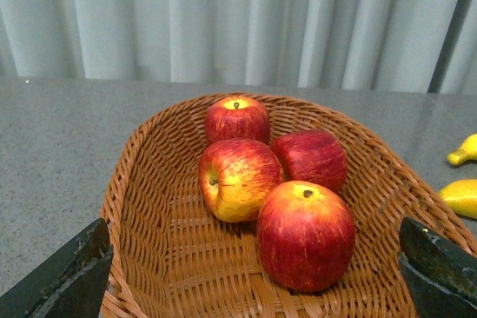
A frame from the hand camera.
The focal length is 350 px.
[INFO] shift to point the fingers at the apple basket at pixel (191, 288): Left by 1.1 inches / down by 5.4 inches
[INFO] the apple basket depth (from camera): 9.6 inches
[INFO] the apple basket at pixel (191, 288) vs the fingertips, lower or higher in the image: Lower
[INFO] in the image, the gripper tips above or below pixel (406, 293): Above
